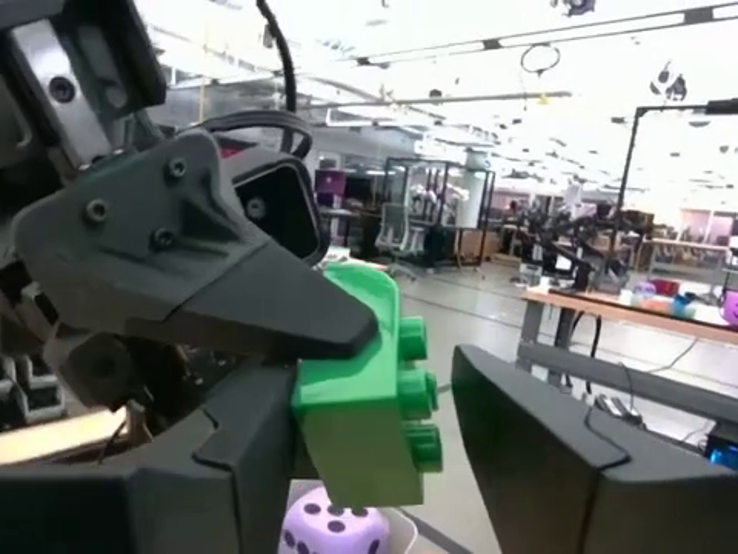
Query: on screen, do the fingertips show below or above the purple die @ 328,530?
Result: In the frame, the fingertips are above the purple die @ 328,530.
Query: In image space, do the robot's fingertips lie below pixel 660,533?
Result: No.
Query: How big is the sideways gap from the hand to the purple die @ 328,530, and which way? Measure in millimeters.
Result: Approximately 11 millimeters to the left.
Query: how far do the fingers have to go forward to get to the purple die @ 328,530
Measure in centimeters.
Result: 24.9 centimeters forward.
